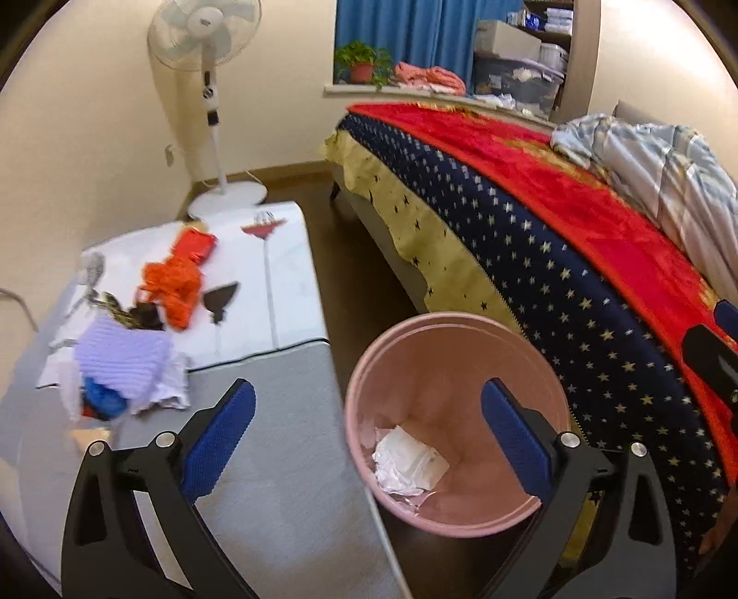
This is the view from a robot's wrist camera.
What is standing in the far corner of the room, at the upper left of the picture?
It is a white pedestal fan.
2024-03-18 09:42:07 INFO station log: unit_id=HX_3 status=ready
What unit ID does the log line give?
HX_3
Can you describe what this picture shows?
A bedroom seen from a gripper camera, with small items piled on a table, a pink bin beside it, a bed with a star-patterned cover, and a standing fan in the corner.
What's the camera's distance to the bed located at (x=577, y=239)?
Looks like 0.251 m.
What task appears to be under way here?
Probably clearing rubbish into a bin
